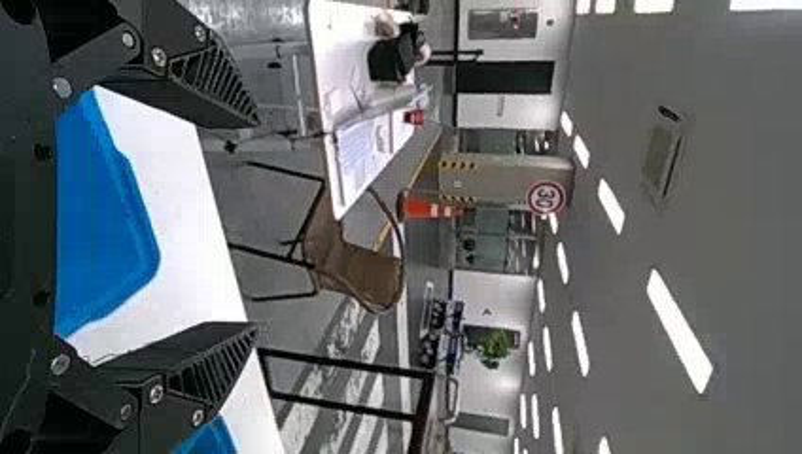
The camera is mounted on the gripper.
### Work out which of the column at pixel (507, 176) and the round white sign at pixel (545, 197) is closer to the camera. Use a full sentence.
Between the column at pixel (507, 176) and the round white sign at pixel (545, 197), the one closer to the camera is the round white sign.

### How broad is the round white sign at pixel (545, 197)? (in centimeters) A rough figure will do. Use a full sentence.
From the image, the width of the round white sign at pixel (545, 197) is estimated at 44 centimeters.

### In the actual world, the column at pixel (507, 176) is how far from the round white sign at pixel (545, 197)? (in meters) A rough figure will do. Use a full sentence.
The direct distance between the column at pixel (507, 176) and the round white sign at pixel (545, 197) works out to 3.34 meters.

